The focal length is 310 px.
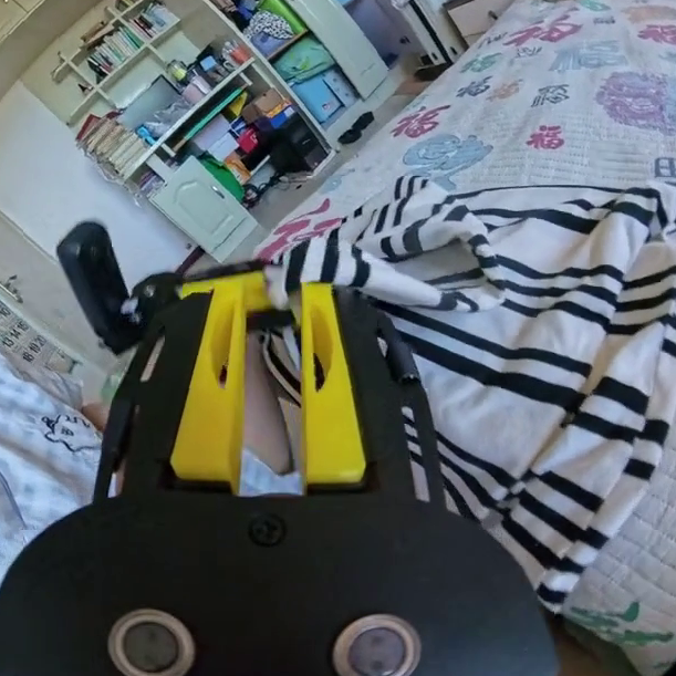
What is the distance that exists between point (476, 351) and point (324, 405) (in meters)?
0.193

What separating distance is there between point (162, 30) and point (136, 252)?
187.4 cm

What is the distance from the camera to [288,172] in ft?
7.226

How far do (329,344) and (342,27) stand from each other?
273.2cm

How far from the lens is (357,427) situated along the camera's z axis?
0.241 feet

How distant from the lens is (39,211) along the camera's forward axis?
157.4 centimetres

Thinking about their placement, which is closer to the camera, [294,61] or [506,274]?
[506,274]

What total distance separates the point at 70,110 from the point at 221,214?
1.576 meters

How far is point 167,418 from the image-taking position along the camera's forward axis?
65mm

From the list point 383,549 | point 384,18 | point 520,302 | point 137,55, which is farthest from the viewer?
point 384,18

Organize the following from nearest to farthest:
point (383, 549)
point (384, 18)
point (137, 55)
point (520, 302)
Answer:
1. point (383, 549)
2. point (520, 302)
3. point (137, 55)
4. point (384, 18)

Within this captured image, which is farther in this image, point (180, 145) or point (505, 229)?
point (180, 145)

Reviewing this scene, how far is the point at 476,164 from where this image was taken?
1.141 ft

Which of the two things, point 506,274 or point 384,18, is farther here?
point 384,18

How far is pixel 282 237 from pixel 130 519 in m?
0.512

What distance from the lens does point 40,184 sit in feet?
4.864

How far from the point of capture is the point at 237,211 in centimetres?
197.1

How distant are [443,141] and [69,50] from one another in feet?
9.396

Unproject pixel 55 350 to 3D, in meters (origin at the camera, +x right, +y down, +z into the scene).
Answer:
(-1.576, 0.135, 1.295)

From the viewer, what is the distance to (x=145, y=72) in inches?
57.37

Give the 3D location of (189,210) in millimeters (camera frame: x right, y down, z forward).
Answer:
(-974, -843, 1795)

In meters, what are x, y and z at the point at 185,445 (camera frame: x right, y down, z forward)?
(-0.033, 0.025, 0.062)

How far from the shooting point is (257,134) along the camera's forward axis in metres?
2.006
